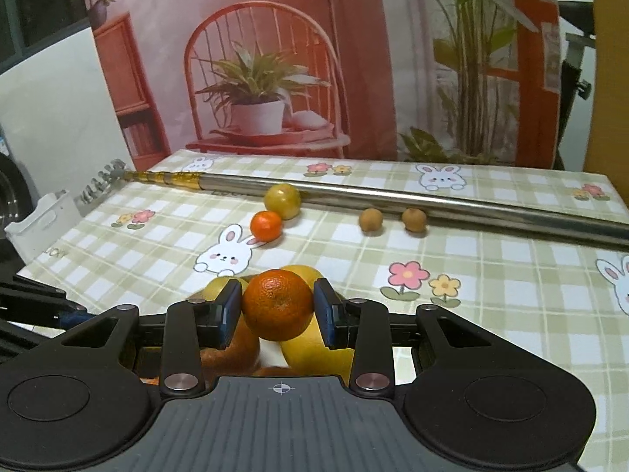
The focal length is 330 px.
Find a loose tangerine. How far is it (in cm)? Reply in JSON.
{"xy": [266, 224], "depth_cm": 39.8}
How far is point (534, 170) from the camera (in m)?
0.43
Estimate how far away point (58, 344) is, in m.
0.06
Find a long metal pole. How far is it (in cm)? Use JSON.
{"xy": [380, 194], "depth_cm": 40.6}
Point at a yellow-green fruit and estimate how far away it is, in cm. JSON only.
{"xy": [282, 201], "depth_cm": 42.0}
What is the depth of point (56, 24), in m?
1.33
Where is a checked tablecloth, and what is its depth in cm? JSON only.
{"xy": [488, 276], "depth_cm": 28.3}
